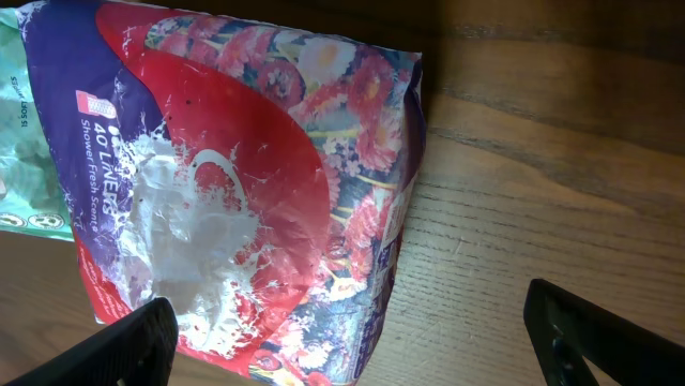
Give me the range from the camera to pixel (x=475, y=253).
Somewhere near 14.5 cm.
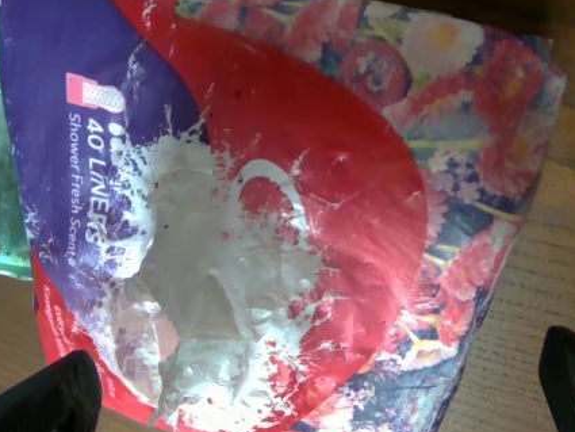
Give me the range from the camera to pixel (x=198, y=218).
Somewhere near 8.7 cm.
